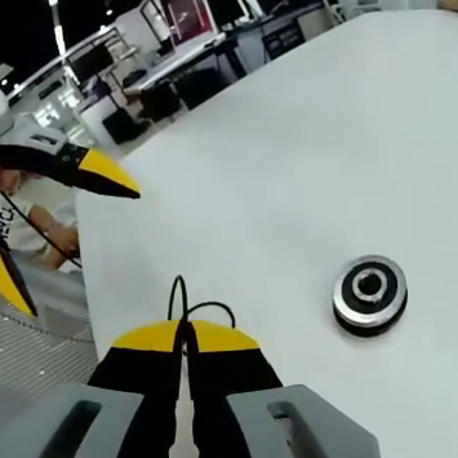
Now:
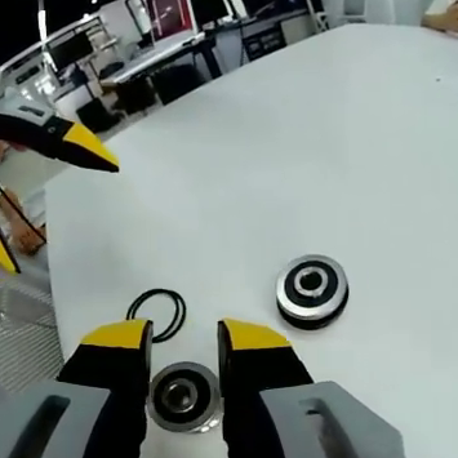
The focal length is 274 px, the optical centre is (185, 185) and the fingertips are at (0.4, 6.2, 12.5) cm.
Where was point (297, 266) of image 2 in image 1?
[353, 269]
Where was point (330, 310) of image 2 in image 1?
[390, 314]
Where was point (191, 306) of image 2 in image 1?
[239, 317]
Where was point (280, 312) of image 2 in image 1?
[338, 320]
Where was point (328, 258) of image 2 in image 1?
[385, 258]
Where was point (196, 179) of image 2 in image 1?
[232, 186]
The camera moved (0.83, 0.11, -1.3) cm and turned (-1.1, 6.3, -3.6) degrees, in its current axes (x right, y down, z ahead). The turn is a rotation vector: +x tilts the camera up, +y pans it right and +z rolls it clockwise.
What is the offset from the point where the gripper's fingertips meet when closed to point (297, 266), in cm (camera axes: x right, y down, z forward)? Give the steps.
Same point in image 1: (353, 269)
Lens distortion: too large to triangulate
Estimated depth ≈ 14.4 cm
Right of the camera ≈ 6.5 cm
Down from the camera ≈ 4.7 cm
From the fingertips = (right, down, depth) - fingertips = (6.5, 4.7, 14.4) - (0.4, 6.2, 12.5) = (6.1, -1.5, 1.9) cm
If I closed now, would that point be between the fingertips? no
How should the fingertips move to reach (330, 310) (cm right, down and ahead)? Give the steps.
Same point in image 1: (390, 314)
Lens distortion: too large to triangulate
Estimated depth ≈ 11.6 cm
Right of the camera ≈ 7.5 cm
Down from the camera ≈ 6.4 cm
From the fingertips = (right, down, depth) - fingertips = (7.5, 6.4, 11.6) - (0.4, 6.2, 12.5) = (7.1, 0.2, -0.9) cm
If I closed now, would that point be between the fingertips? no
